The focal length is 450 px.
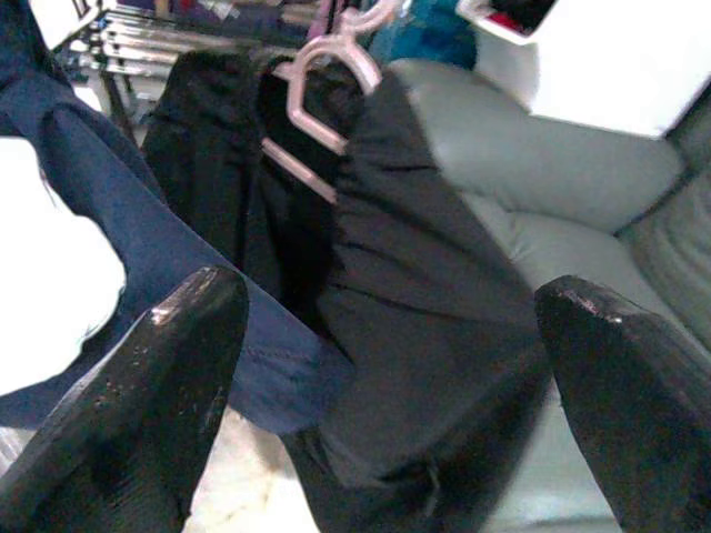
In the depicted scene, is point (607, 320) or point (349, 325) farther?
point (349, 325)

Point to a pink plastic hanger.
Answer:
[318, 94]

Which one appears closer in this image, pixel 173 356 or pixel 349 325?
pixel 173 356

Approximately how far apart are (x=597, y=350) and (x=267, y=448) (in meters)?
0.887

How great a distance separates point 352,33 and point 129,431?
24.5 centimetres

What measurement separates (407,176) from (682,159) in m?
0.958

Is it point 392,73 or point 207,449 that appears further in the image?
point 392,73

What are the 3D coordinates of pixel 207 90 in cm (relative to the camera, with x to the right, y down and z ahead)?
(-12.0, -13.7, 36.1)

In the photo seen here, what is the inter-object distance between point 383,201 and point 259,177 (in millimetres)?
142

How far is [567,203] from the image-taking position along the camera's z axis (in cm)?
89.7

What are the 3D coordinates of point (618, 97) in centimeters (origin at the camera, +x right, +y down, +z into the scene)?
(51.6, -31.6, 86.9)

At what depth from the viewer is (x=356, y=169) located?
10.11 inches

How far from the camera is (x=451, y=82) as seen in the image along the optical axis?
0.913 meters

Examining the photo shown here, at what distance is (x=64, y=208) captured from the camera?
0.660 feet

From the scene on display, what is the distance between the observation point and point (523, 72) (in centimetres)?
87.6

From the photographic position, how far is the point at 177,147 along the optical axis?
38.4 cm

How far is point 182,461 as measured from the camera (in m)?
0.071

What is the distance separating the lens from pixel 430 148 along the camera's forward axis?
242mm
